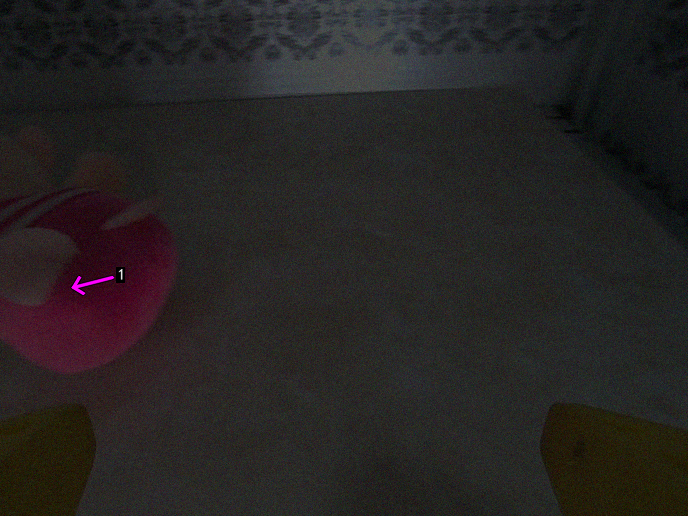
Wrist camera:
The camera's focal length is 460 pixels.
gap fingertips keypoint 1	12.9 cm
